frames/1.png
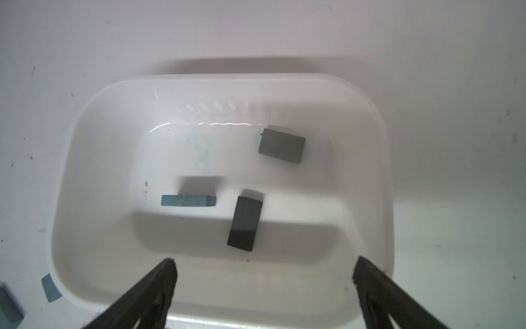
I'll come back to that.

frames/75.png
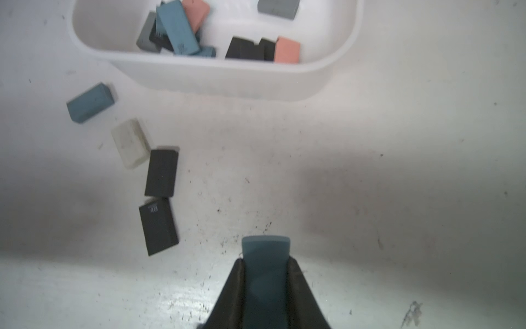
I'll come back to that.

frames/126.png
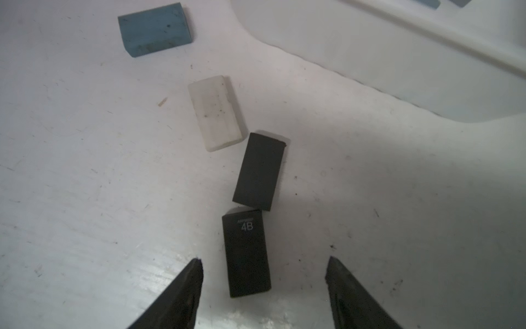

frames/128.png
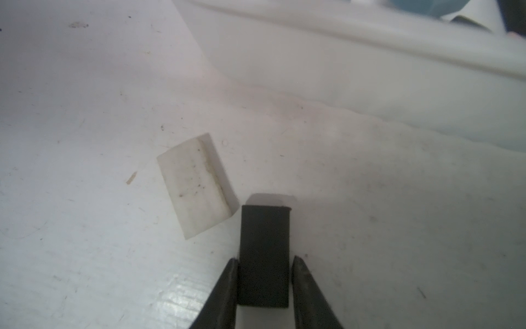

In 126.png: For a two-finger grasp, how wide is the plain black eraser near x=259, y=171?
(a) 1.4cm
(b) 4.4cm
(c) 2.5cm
c
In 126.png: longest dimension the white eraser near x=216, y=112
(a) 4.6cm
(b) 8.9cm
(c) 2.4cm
a
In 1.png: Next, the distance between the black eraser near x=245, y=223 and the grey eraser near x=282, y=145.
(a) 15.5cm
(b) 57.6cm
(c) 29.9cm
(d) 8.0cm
d
